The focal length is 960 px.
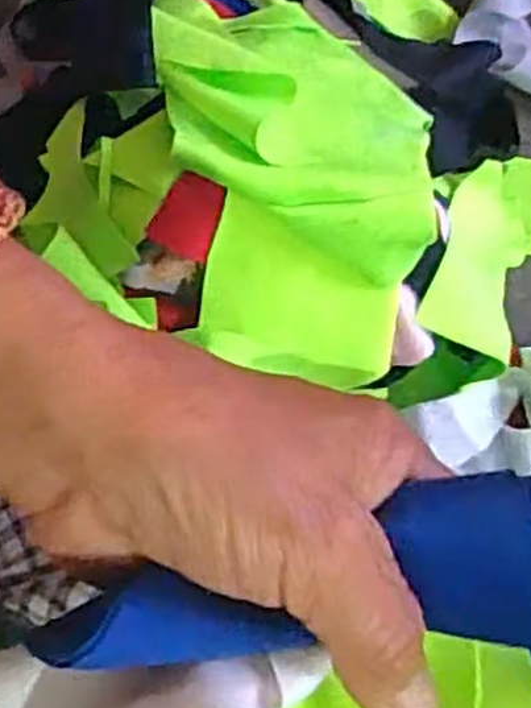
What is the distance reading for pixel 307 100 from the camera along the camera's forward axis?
54.8 centimetres

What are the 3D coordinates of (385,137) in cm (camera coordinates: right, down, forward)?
(7.0, -12.7, 56.2)

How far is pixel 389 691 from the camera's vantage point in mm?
223

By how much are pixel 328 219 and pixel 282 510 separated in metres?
0.350

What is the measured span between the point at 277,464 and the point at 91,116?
15.77 inches

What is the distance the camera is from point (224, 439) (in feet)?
0.662

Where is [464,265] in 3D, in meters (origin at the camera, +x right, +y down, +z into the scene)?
(0.138, -0.063, 0.682)

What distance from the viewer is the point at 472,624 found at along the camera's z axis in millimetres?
228

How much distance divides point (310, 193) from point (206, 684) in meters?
0.355

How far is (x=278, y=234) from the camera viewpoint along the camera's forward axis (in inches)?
21.11

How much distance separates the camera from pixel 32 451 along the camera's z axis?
20.8cm

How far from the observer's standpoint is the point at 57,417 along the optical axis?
0.654 ft

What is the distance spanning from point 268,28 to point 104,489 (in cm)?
44.8

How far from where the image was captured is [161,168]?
0.543 m

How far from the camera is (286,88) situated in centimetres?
52.5

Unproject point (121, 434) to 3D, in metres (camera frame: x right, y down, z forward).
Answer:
(-0.030, 0.016, 0.197)
